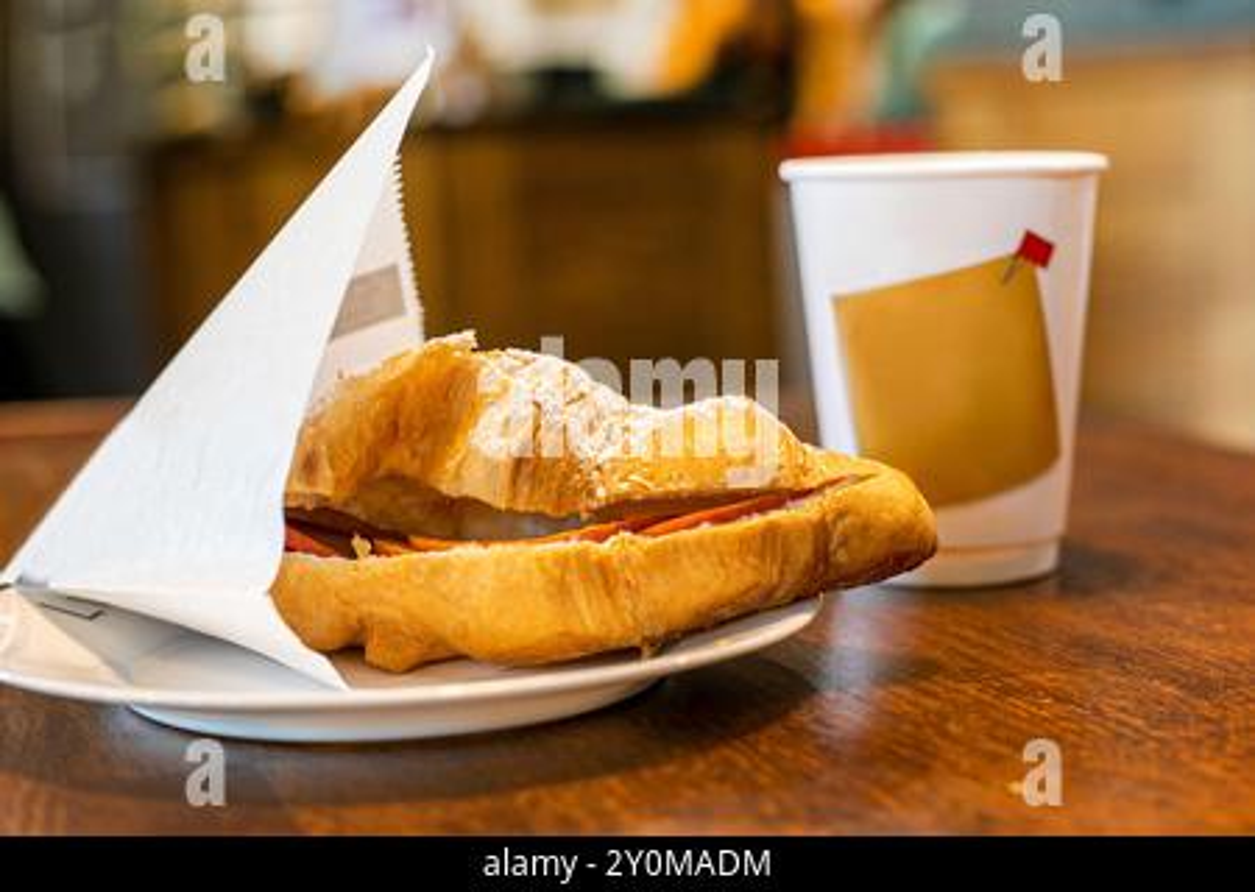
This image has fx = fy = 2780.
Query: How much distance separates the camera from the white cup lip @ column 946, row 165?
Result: Approx. 72.9 centimetres
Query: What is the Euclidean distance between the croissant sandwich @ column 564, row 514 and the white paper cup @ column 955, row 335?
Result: Approx. 15.6 centimetres
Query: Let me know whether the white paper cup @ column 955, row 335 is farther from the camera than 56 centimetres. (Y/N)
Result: Y
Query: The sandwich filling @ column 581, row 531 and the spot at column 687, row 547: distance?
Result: Approx. 2.6 centimetres
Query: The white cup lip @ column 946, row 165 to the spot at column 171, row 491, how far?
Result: Approx. 23.0 centimetres
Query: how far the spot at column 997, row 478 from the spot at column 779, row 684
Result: Approx. 12.9 centimetres
